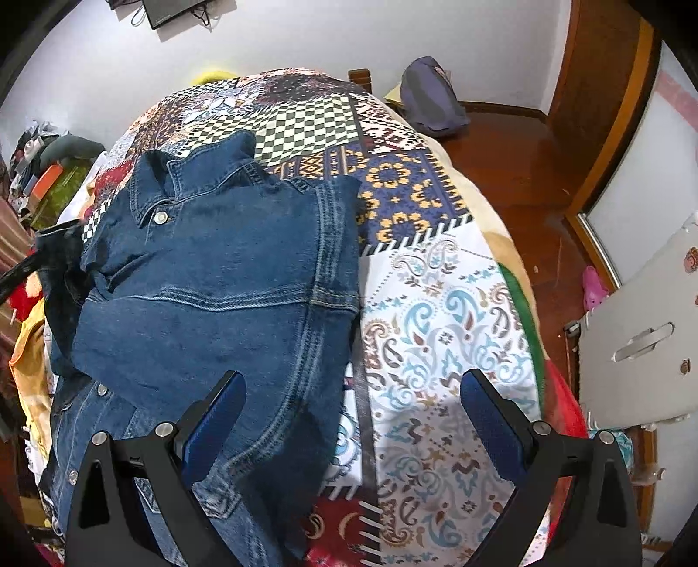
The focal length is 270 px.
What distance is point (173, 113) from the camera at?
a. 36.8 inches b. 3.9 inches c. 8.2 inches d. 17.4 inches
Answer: d. 17.4 inches
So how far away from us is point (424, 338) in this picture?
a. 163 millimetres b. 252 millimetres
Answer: a. 163 millimetres
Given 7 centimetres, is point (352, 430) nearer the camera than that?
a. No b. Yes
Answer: a. No
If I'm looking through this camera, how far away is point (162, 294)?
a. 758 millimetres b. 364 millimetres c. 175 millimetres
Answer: c. 175 millimetres
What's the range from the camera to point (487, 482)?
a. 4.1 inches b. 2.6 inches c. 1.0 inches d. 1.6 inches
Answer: a. 4.1 inches
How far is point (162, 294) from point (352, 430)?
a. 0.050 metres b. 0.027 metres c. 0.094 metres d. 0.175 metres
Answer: d. 0.175 metres
